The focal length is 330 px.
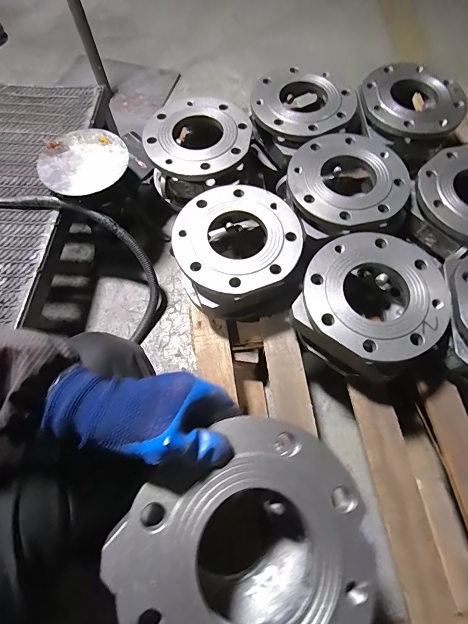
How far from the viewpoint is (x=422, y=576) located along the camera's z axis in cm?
47.2

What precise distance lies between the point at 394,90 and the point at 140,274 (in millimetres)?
673

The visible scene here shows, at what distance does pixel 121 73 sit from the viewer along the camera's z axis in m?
1.087

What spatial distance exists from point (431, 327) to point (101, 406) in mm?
452

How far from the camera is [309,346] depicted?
0.575 m

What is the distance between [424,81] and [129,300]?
2.573ft

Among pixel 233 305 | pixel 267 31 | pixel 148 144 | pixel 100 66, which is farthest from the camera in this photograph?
pixel 267 31

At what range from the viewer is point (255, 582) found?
33.9cm

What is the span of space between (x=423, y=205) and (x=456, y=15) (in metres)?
1.058

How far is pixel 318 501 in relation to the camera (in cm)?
29.6

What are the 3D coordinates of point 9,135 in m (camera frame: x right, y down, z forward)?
(-0.484, -0.381, 0.714)

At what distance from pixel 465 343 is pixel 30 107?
987 mm

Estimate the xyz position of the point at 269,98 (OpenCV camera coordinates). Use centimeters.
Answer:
(7.3, -43.6, 67.6)

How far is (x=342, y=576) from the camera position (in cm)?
27.7

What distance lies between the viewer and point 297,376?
0.576m

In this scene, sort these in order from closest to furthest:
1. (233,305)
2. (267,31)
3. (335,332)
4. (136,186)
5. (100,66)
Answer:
(335,332)
(233,305)
(136,186)
(100,66)
(267,31)

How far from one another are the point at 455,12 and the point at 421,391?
1341 millimetres

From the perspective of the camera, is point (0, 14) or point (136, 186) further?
point (0, 14)

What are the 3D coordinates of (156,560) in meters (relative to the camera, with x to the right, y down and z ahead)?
(-0.059, 0.190, 0.253)

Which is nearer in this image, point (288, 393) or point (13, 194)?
point (288, 393)

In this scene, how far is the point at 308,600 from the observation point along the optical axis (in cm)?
26.6

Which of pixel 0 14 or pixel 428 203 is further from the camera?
pixel 0 14

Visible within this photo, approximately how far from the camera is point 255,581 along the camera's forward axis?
0.340 metres
